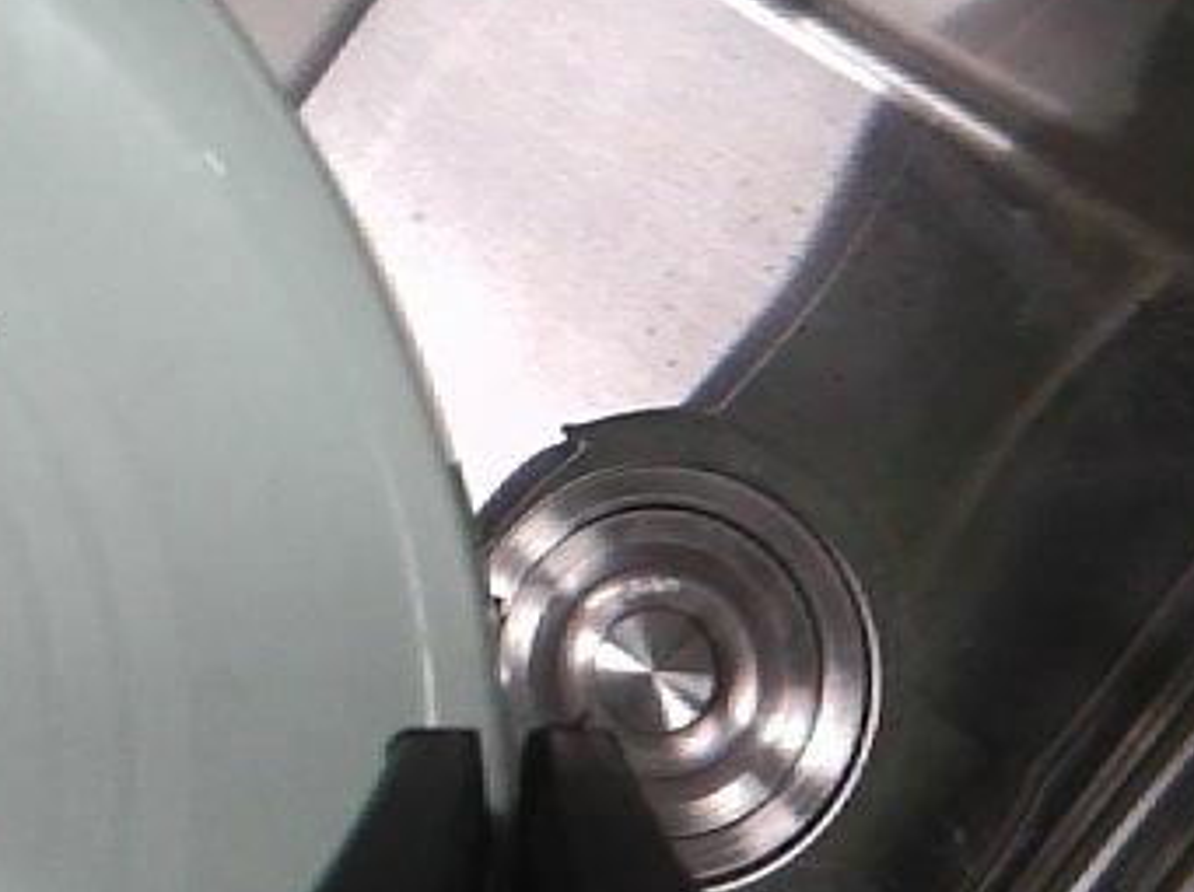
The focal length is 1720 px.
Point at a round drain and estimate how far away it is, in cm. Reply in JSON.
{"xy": [677, 617], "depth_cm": 44.1}
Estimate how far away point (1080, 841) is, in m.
0.27
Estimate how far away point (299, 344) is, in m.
0.13
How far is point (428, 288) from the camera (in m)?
0.48
